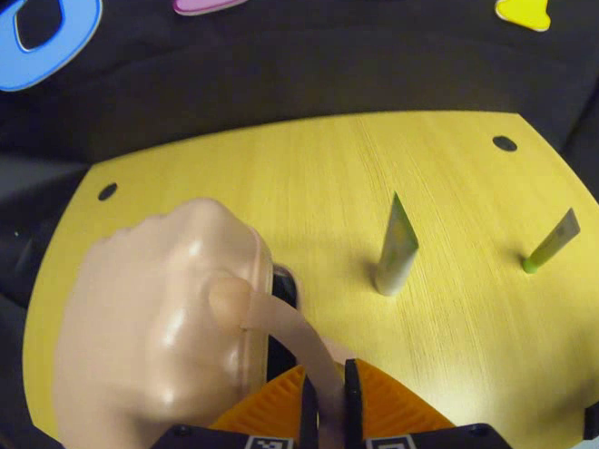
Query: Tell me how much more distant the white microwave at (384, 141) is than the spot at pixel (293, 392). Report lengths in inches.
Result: I can't see the white microwave here.
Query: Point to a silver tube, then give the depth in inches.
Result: (397, 247), 10.1 inches
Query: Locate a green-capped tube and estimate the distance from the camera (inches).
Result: (549, 241), 10.1 inches
